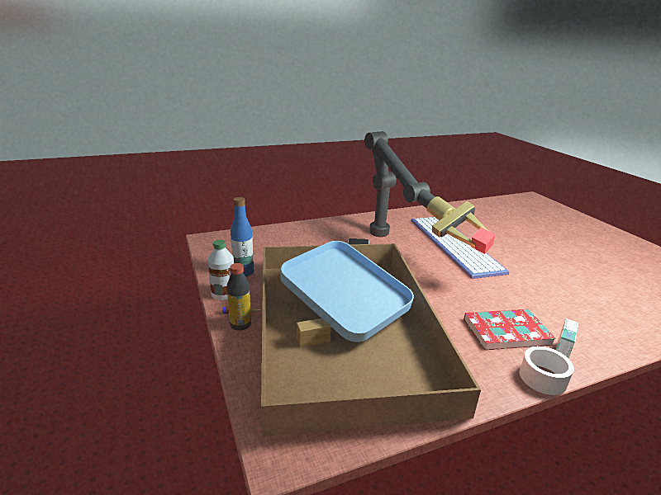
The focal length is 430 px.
depth separation the spot at 330,364 to the tray at 346,289 - 15 cm
sensor-to-bottle at 242,238 distance - 119 cm
sensor-to-spot at 416,305 distance - 112 cm
the spot at 288,388 z-depth - 87 cm
